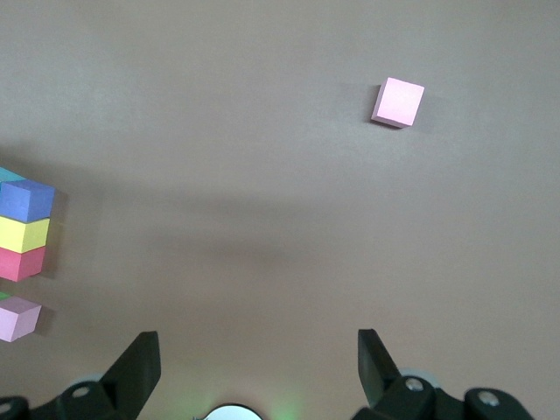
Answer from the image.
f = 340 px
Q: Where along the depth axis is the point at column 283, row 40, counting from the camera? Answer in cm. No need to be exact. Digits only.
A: 59
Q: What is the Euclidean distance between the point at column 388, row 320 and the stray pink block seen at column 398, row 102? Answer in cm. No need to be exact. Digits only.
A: 41
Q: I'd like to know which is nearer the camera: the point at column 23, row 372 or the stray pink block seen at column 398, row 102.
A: stray pink block seen at column 398, row 102
